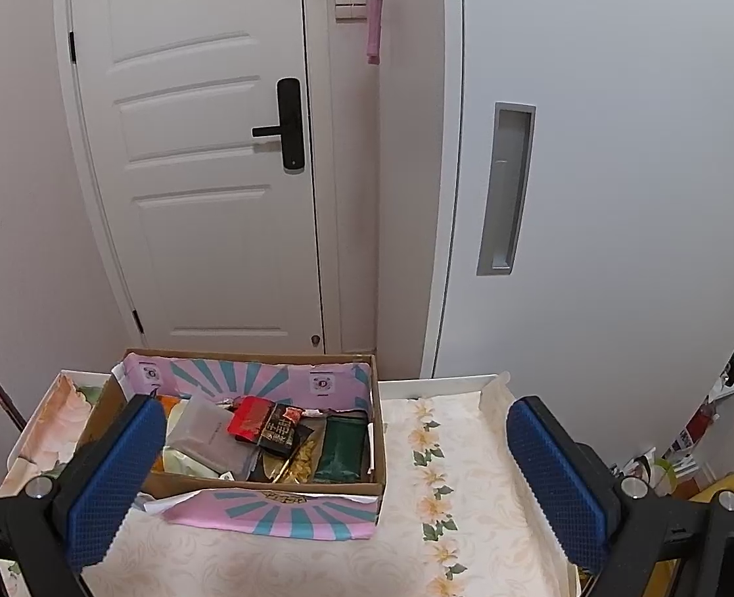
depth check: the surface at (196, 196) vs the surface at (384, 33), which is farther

the surface at (196, 196)

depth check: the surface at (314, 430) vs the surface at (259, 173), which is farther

the surface at (259, 173)

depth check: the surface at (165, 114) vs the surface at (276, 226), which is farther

the surface at (276, 226)

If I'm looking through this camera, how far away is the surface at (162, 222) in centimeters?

~121.4 cm

